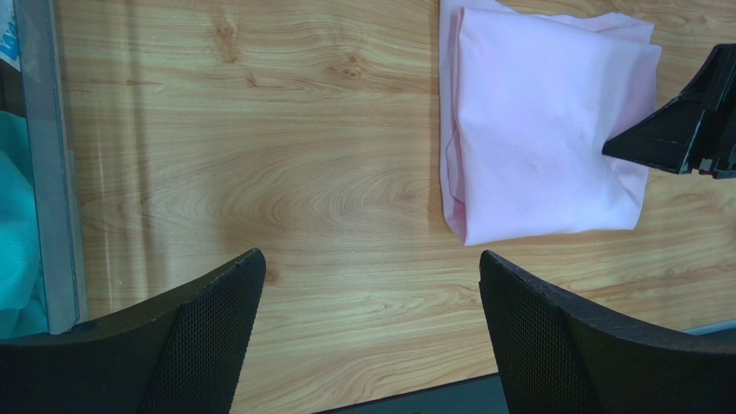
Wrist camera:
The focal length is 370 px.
Q1. Which direction, left or right, aligns the end effector with the shirt seen at 544,129?
A1. Right

Q2. Quick check: fingertips to the shirt seen at 544,129, along the approach axis, how far?
A2. Approximately 19.0 cm

